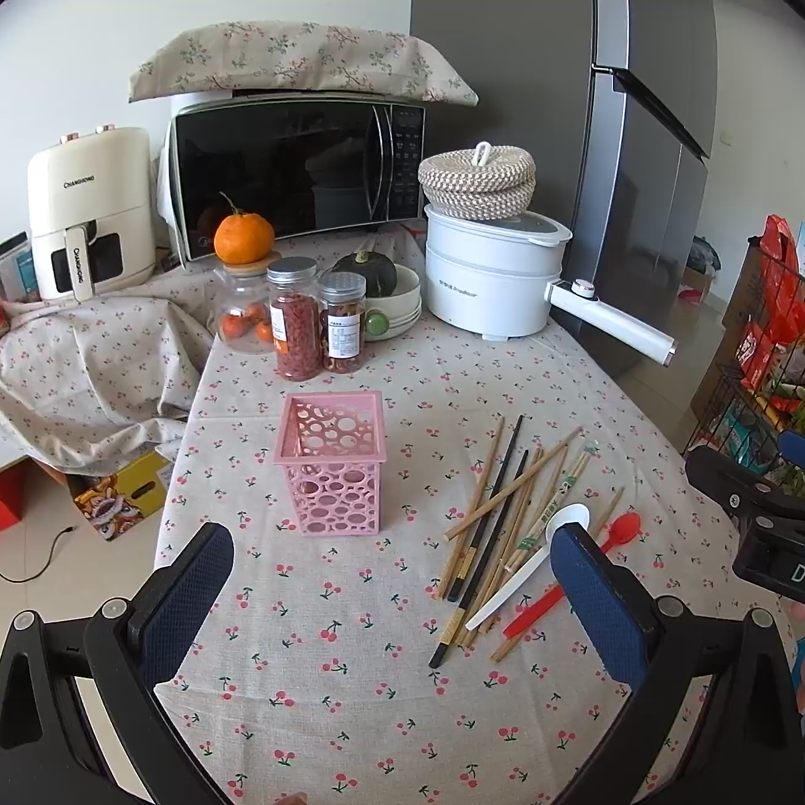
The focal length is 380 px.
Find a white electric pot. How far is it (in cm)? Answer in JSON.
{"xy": [493, 275], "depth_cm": 49.6}
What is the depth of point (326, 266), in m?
0.689
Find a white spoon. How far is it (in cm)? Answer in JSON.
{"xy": [576, 513], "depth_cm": 32.0}
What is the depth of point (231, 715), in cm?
18.7
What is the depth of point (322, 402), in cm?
30.8
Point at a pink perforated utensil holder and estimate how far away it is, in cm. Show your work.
Position in the image: (331, 437)
Endpoints: (330, 392), (330, 535)
Size in pixels = 535 − 392 = 143 px
Real size ≈ 12.0 cm
Distance = focal length × real size ÷ size in pixels = 380 × 12.0 ÷ 143 = 31.9 cm
